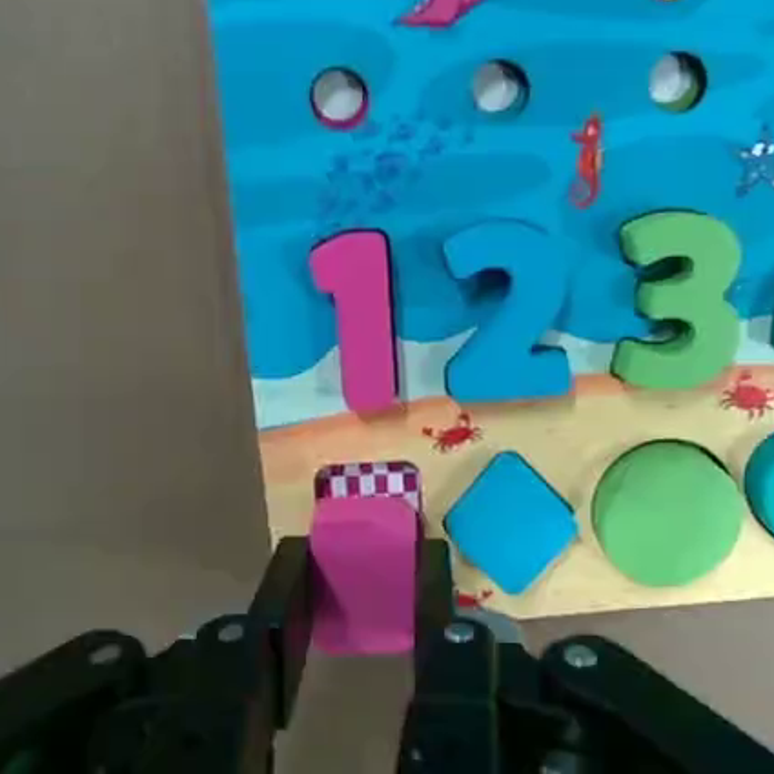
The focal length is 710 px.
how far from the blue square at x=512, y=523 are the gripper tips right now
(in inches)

Close to 1.4 in.

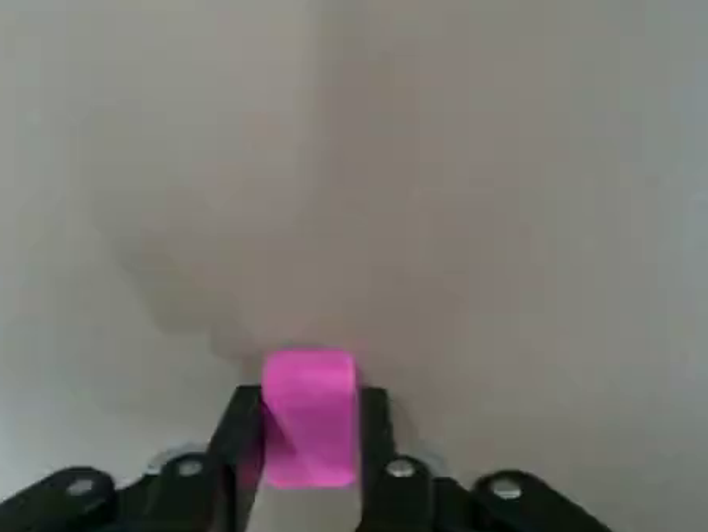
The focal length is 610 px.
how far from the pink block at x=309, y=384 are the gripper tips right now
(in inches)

Close to 0.5 in.

